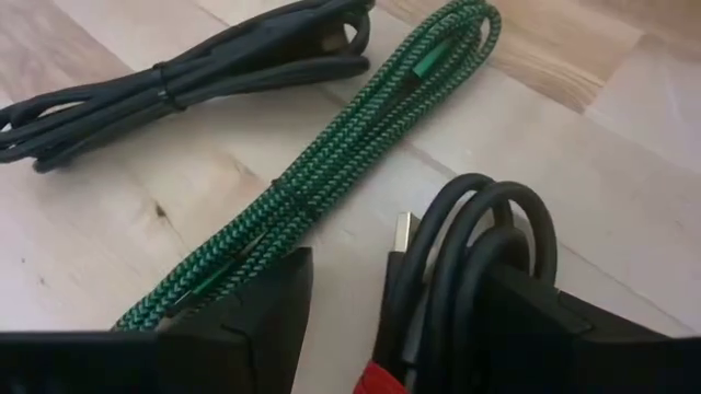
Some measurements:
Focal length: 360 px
- depth reading for the spot at (193, 58): 11.2 cm
- depth reading for the spot at (19, 99): 12.5 cm
- depth reading for the spot at (151, 70): 11.2 cm
- depth reading for the spot at (601, 322): 6.2 cm
- depth reading for the spot at (551, 77): 10.9 cm
